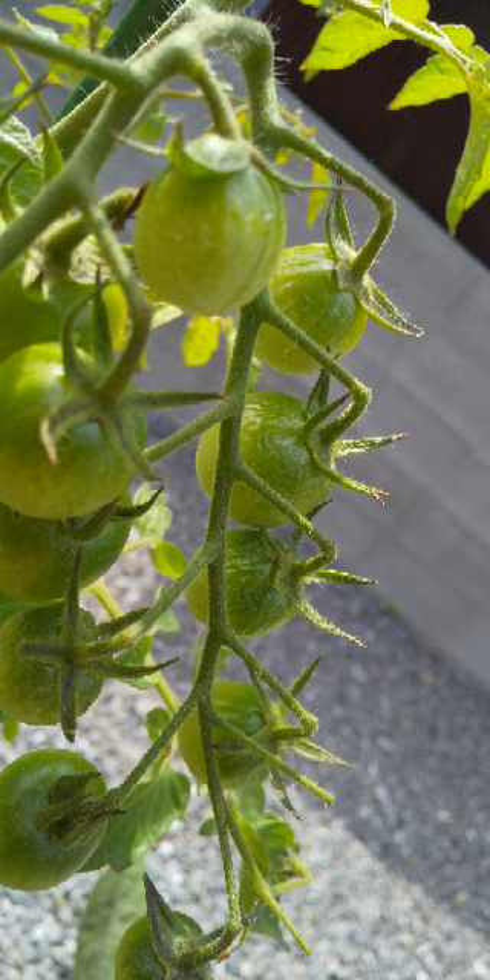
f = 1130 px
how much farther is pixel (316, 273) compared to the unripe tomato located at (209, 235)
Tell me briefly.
Roughly 85 millimetres farther from the camera.
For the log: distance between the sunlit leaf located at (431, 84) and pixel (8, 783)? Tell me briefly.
Estimated: 188 millimetres.
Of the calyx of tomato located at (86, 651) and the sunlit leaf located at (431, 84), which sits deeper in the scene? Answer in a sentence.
The sunlit leaf is the farther one.
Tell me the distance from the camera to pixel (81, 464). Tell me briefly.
Somewhere near 168 millimetres.
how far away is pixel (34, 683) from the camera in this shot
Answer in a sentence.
The camera is 229 millimetres from pixel (34, 683).
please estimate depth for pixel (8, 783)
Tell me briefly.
About 253 millimetres.
